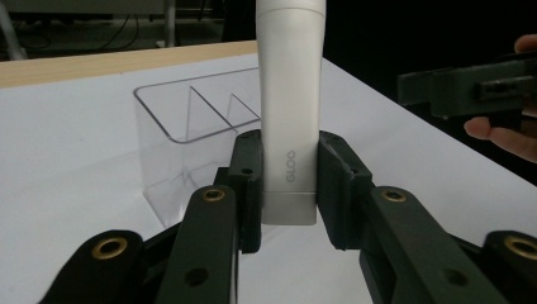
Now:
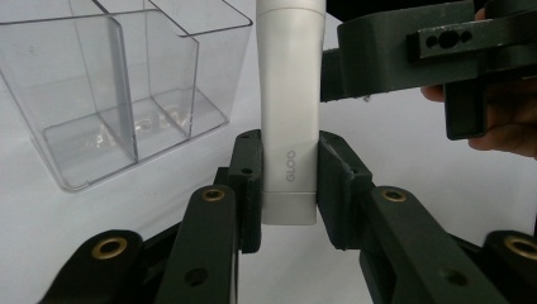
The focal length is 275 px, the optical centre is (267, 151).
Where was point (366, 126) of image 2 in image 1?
[393, 182]
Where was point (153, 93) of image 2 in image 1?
hidden
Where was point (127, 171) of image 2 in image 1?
hidden
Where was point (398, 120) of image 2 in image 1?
[421, 176]
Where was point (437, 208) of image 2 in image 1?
hidden
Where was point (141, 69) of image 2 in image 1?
hidden
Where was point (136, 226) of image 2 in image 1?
hidden
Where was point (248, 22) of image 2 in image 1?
hidden
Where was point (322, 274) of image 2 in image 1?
out of view
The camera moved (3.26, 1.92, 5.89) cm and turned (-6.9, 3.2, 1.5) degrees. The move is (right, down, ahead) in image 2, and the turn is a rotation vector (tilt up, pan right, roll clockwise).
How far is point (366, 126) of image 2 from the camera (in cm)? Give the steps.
Match in image 1: (393, 182)
Lens distortion: small
With the camera's turn undone = (393, 182) rotated by (6.9, -3.2, -1.5) degrees = (375, 145)
Disparity in y = 145 - 126 = 19 px
Pixels from centre = 145 - 151 = -6 px
Depth = (focal length × move down - pixels from centre × move ahead) / disparity = (275 × 1.92 - (-6) × 5.89) / 19 = (528 - (-35.34)) / 19 = 563.34 / 19 = 29.6 cm
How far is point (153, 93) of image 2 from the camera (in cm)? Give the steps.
Match in image 1: hidden, so can't triangulate
Estimated depth ≈ 15.1 cm
